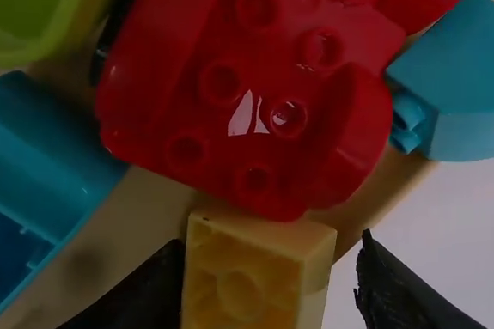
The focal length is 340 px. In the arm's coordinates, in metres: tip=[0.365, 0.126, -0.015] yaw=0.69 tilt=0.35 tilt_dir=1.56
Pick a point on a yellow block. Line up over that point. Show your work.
Yellow block: at (243, 294)
Going straight down, the gripper lands at: (270, 258)
Offset right in the image ≈ -0.010 m
Offset up in the image ≈ 0.004 m
Image right, in the arm's axes = (cos(yaw), sin(yaw)) = (cos(0.69), sin(0.69)) = (0.771, 0.637)
Image up, in the arm's axes = (-sin(yaw), cos(yaw)) = (-0.637, 0.771)
Move = offset right · image right + offset up · image up = -0.010 · (0.771, 0.637) + 0.004 · (-0.637, 0.771) = (-0.010, -0.003) m
Target = tip + move = (0.365, 0.126) + (-0.010, -0.003) = (0.355, 0.123) m
Length of the move = √((-0.010)² + (-0.003)²) = 0.010 m
Lined up to begin with (within 0.02 m)? 0.010 < 0.02, so yes
